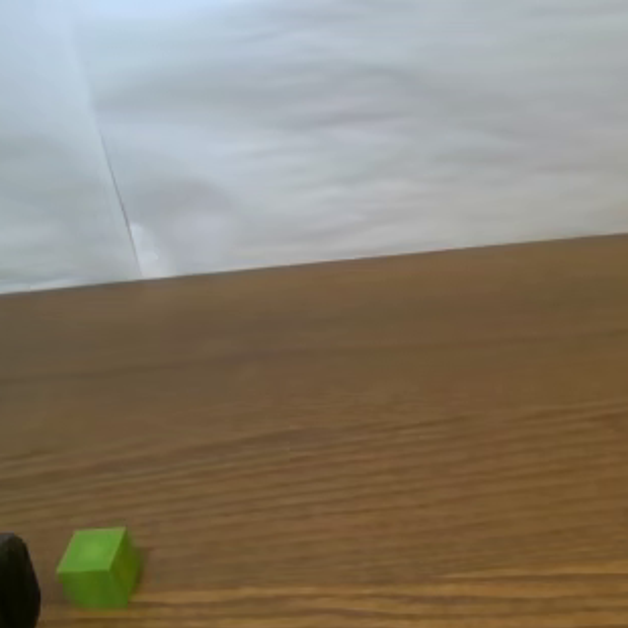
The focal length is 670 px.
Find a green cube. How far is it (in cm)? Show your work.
Location: (100, 566)
Opposite edges: (57, 567), (140, 567)
Span in pixels = 140 - 57 = 83 px
Actual span ≈ 3.9 cm
Distance from the camera = focal length * actual span / span in pixels = 670 * 3.9 / 83 = 31.5 cm
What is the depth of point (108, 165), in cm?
60.3
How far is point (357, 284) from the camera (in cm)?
59.7
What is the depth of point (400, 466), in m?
0.384
